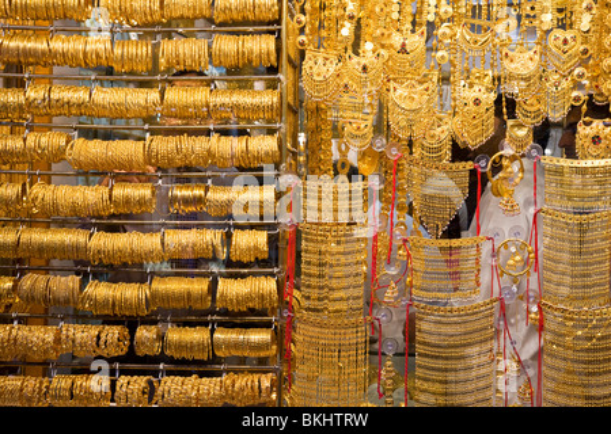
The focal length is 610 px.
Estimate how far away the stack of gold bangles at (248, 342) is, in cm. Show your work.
Edge pixels: (212, 342), (276, 342)
Actual span ≈ 27.4 cm
Span in pixels = 276 − 212 = 64 px
Distance from the camera = focal length × actual span ÷ span in pixels = 610 × 27.4 ÷ 64 = 261.2 cm
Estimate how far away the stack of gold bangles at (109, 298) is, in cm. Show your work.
Edge pixels: (79, 297), (149, 301)
Actual span ≈ 30.5 cm
Span in pixels = √((149 − 79)² + (301 − 297)²) = 70 px
Distance from the camera = focal length × actual span ÷ span in pixels = 610 × 30.5 ÷ 70 = 265.8 cm
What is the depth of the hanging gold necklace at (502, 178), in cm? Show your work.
Edge pixels: (510, 150), (503, 212)
Actual span ≈ 27.5 cm
Span in pixels = √((510 − 503)² + (212 − 150)²) = 62 px
Distance from the camera = focal length × actual span ÷ span in pixels = 610 × 27.5 ÷ 62 = 270.6 cm
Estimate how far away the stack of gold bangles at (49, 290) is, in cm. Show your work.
Edge pixels: (16, 289), (80, 292)
Actual span ≈ 28.3 cm
Span in pixels = √((80 − 16)² + (292 − 289)²) = 64 px
Distance from the camera = focal length × actual span ÷ span in pixels = 610 × 28.3 ÷ 64 = 269.7 cm
